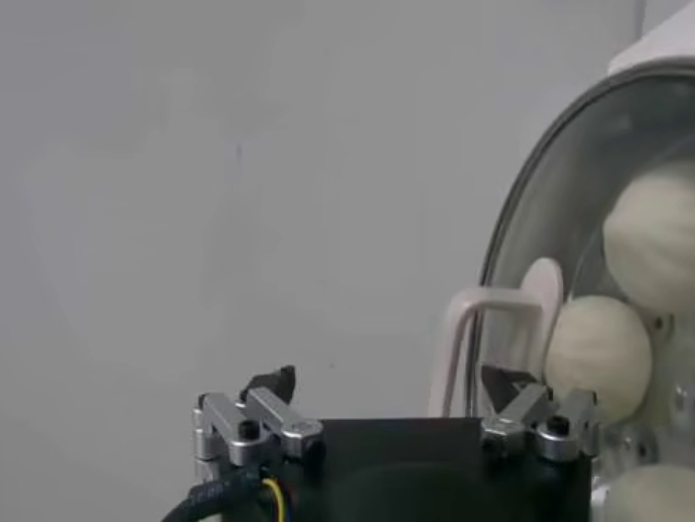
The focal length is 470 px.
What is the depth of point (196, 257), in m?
0.52
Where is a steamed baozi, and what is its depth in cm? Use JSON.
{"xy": [682, 227], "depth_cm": 21.2}
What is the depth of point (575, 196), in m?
0.31
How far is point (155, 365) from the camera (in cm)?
52.5
